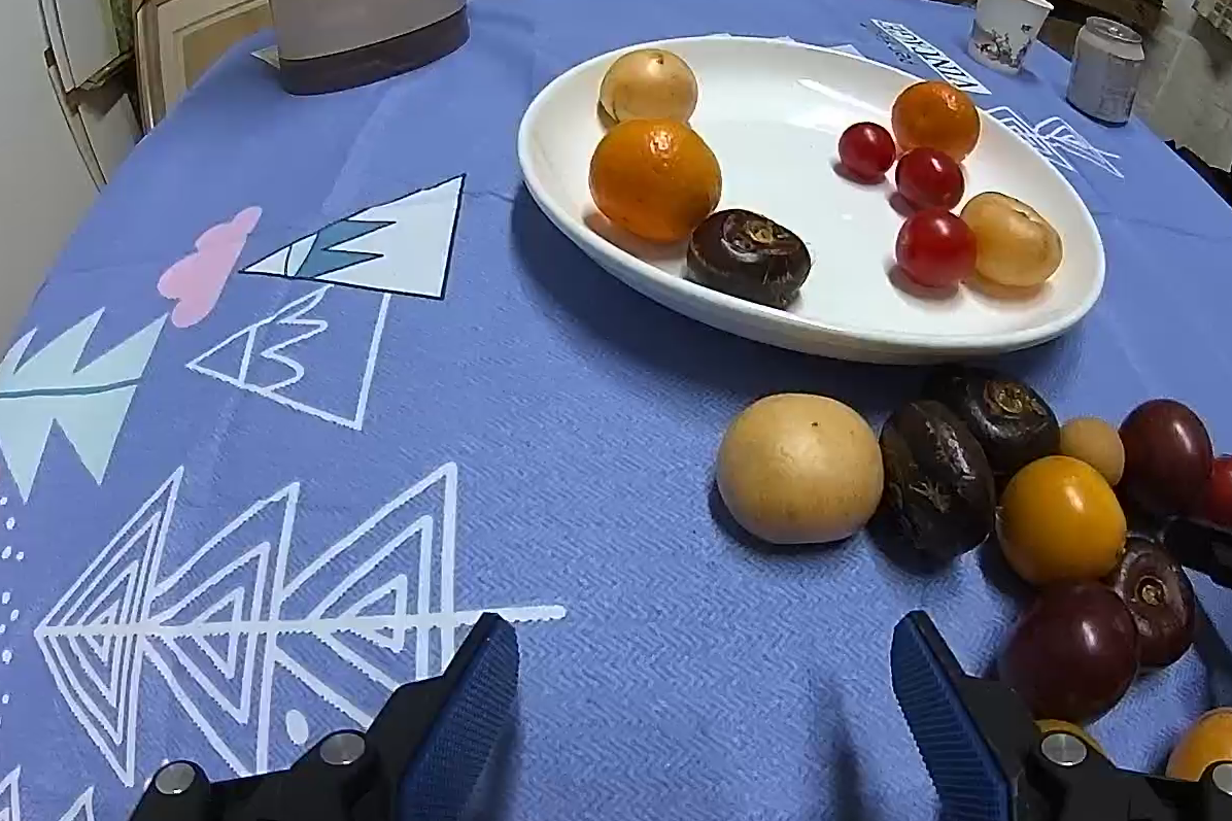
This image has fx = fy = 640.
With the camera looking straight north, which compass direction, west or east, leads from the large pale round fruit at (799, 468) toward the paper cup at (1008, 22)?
East

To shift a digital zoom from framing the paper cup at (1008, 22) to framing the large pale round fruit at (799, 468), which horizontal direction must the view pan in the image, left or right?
Left

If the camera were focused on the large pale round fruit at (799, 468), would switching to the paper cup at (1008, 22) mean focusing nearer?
No

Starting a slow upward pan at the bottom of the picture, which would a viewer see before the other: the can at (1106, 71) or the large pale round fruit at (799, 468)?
The large pale round fruit

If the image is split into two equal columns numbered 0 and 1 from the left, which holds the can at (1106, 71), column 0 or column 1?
Column 1

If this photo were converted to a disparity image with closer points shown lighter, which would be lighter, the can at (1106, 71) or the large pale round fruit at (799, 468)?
The large pale round fruit

